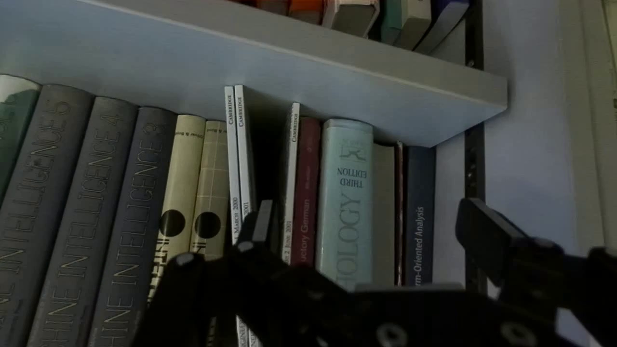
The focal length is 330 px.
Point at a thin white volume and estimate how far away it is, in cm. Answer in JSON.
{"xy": [230, 104], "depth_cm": 24.3}
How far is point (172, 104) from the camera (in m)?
0.294
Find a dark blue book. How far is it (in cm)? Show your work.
Position in the image: (421, 154)
Edge pixels: (405, 215), (433, 216)
Apparent size = √((433 − 405)² + (216 − 215)²) = 28 px
True size ≈ 2.6 cm
Depth = focal length × true size ÷ apparent size = 330 × 2.6 ÷ 28 = 30.6 cm
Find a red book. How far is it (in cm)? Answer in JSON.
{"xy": [307, 167], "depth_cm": 26.7}
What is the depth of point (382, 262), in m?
0.276
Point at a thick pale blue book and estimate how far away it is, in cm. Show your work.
Position in the image: (343, 261)
Edge pixels: (318, 204), (371, 205)
Apparent size = √((371 − 318)² + (205 − 204)²) = 53 px
True size ≈ 4.2 cm
Depth = focal length × true size ÷ apparent size = 330 × 4.2 ÷ 53 = 26.2 cm
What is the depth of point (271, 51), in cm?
19.7
